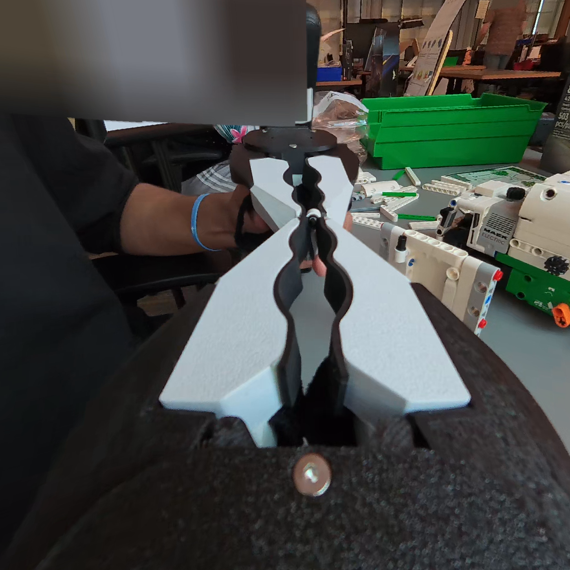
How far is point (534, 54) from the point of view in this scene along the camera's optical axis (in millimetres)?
4015

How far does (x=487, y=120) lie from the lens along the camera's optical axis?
483 mm

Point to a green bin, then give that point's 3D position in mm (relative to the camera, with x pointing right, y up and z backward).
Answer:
(450, 128), at (286, 271, -496)

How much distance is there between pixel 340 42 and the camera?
318.5 cm

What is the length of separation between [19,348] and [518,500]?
0.263m

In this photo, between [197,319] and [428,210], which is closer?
[197,319]

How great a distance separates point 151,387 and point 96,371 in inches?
9.05

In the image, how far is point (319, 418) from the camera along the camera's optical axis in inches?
7.33

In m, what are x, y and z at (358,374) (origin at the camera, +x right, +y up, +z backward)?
(0.016, -0.019, -0.070)

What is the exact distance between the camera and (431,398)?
0.209ft

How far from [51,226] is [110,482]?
10.76 inches

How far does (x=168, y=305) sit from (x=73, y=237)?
1059 mm

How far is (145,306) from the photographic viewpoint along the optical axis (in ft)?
4.397

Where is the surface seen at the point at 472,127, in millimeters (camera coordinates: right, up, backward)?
(324, 273, -492)

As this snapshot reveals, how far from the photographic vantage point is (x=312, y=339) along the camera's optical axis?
0.242m

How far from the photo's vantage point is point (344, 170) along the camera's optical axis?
200 millimetres

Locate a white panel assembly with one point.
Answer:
[444,273]

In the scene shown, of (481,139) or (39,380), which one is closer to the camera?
(39,380)

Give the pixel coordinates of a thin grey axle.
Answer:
[314, 240]

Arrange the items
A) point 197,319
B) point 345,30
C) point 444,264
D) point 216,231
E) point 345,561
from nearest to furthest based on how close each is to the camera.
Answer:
point 345,561
point 197,319
point 444,264
point 216,231
point 345,30
